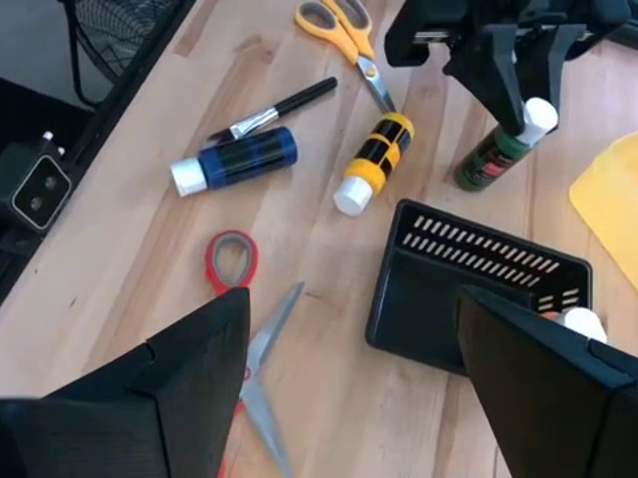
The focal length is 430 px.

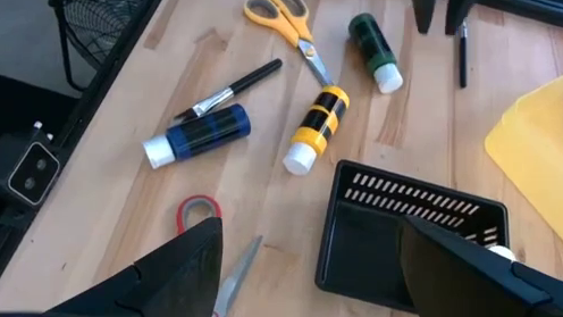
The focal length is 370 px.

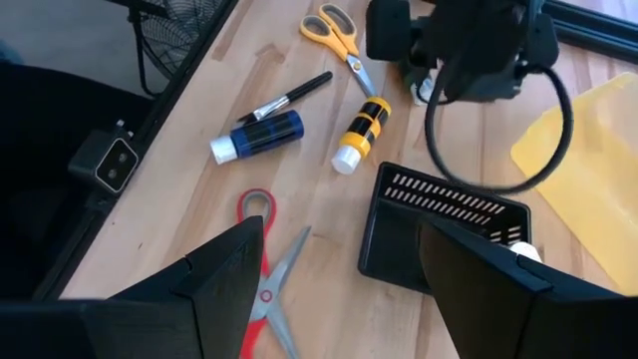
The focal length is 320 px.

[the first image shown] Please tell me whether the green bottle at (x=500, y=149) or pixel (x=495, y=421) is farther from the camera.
The green bottle at (x=500, y=149)
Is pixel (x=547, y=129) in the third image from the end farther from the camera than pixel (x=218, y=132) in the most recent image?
No
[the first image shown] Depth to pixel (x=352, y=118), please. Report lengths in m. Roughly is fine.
0.41 metres
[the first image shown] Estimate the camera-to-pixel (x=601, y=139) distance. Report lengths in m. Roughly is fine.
0.45 metres
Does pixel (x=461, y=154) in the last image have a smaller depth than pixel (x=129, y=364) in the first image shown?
No
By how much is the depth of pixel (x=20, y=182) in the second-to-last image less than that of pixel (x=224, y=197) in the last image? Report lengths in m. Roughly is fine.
0.05 metres
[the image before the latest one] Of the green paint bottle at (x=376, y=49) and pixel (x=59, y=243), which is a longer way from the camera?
The green paint bottle at (x=376, y=49)
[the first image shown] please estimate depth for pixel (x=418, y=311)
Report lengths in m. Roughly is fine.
0.34 metres
